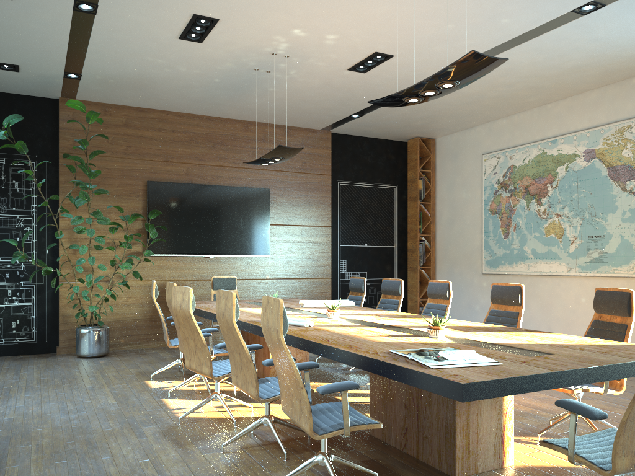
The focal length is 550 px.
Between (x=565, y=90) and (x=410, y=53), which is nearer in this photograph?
(x=410, y=53)

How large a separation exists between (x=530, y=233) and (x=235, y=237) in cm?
470

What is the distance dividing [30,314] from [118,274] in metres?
1.32

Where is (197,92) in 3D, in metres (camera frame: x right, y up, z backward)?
(-1.69, 2.40, -7.73)

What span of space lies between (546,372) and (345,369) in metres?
4.33

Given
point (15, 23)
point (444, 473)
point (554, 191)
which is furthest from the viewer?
point (554, 191)

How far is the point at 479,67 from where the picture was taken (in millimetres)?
3504

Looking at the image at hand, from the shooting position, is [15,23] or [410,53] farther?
[410,53]

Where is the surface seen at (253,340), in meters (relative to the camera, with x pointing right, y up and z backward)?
(-0.75, -0.91, -6.45)

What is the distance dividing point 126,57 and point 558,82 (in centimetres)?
551

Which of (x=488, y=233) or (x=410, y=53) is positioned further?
(x=488, y=233)

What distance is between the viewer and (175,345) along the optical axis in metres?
6.06

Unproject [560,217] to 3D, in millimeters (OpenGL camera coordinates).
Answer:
(3562, 668, -8059)

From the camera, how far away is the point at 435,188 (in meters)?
10.6

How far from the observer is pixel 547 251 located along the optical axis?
825cm

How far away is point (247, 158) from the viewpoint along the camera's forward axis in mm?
9245

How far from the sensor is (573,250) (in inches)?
309

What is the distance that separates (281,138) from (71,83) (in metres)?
3.44

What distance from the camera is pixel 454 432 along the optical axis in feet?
11.0

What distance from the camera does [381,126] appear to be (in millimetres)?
9618

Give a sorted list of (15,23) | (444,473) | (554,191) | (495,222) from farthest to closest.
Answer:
(495,222) → (554,191) → (15,23) → (444,473)

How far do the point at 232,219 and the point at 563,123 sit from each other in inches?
207

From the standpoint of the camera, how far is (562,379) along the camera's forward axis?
262cm
